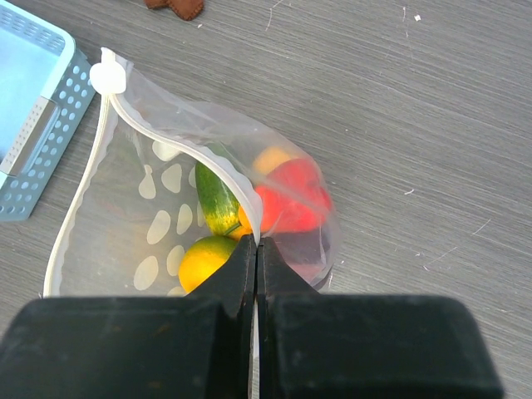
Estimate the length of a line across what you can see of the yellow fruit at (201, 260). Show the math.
Physical size ≈ 5.6 cm
Edge pixels: (180, 280), (227, 237)
Size in the image = √((227 - 180)² + (280 - 237)²) = 64 px
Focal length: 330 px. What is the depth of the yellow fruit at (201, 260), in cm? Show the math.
Distance from the camera = focal length · physical size / size in the image = 330 · 5.6 / 64 = 28.9 cm
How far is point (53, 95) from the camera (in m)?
0.31
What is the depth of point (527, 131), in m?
0.38
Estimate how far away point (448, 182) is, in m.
0.38
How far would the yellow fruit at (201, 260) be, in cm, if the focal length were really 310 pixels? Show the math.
Distance from the camera = focal length · physical size / size in the image = 310 · 5.6 / 64 = 27.1 cm
